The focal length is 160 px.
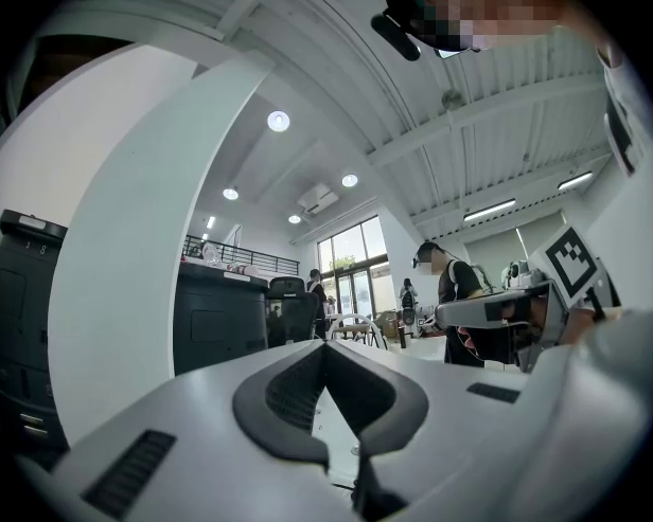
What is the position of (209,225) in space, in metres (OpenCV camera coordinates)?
(-4.447, -1.378, 5.244)

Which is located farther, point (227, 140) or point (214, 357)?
point (227, 140)

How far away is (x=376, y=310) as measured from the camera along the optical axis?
5.410 metres

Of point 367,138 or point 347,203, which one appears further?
point 347,203

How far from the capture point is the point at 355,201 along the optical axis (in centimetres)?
561.3

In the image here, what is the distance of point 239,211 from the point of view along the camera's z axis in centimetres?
566.9

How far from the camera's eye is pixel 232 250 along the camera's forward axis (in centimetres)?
559.2

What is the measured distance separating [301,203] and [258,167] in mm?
2079

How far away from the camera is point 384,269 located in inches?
216.95

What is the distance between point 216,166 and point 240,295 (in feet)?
17.968

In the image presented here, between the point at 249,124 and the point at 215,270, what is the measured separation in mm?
4582

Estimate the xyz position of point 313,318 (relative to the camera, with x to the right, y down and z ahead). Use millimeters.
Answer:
(-111, 482, 1303)

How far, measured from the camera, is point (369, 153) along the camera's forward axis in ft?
5.678

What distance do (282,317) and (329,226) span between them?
18.719 feet

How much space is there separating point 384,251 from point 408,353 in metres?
4.825

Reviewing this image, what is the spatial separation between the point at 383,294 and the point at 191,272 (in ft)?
18.389

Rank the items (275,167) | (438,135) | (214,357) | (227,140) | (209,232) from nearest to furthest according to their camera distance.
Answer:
1. (214,357)
2. (438,135)
3. (227,140)
4. (275,167)
5. (209,232)

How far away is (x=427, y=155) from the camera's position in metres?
1.706

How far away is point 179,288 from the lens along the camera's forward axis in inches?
18.22

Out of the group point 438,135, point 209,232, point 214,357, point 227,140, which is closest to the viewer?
point 214,357

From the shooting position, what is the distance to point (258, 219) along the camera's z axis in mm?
6238

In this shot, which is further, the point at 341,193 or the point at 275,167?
the point at 341,193

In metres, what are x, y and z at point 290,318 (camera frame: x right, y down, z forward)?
(-0.282, 0.457, 1.221)
